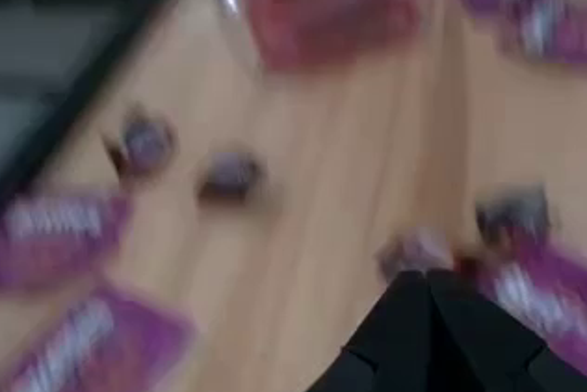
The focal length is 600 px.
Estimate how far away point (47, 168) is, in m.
0.401
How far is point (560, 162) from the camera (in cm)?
35.0
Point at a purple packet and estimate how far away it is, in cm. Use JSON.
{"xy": [78, 383], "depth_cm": 28.5}
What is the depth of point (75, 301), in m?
0.321
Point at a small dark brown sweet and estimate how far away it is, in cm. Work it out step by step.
Pixel: (234, 173)
Edge pixels: (205, 176), (264, 176)
Apparent size = 264 - 205 = 59 px
Physical size: about 3.4 cm
Depth = focal length * physical size / apparent size = 600 * 3.4 / 59 = 34.6 cm
